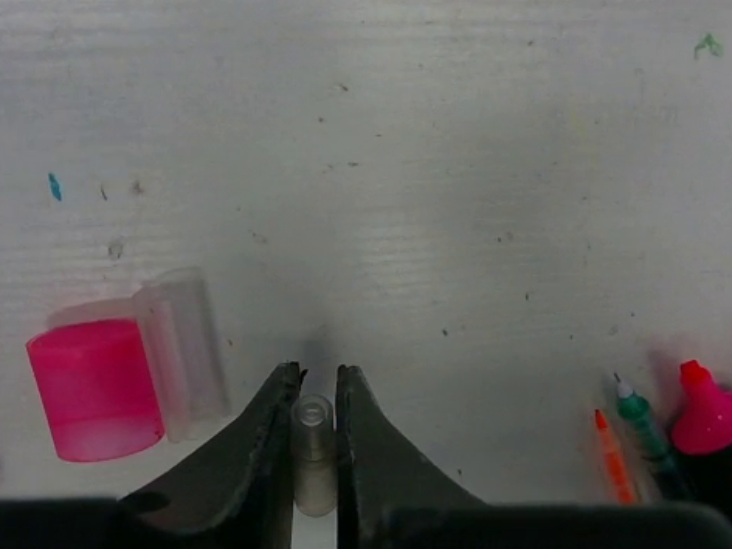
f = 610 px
what is distance of pixel (359, 427) to the camera
I need it in inches.
It's about 4.0 in away.
Pixel (73, 411) is how far from the camera, in inches?
Somewhere near 5.6 in.
Say whether pixel (283, 233) is located less than 3.1 in from the camera that shot this.
no
please estimate depth for pixel (605, 115)
I need it in inches.
About 5.8 in.
Quick check: how far is pixel (697, 250) from pixel (359, 427), in inches?
Roughly 4.6 in in a straight line.
I want to know how far pixel (155, 324) is from the camera. I need it in inches.
The camera is 5.9 in from pixel (155, 324).
does pixel (697, 250) exceed 3 in in distance from the camera
yes
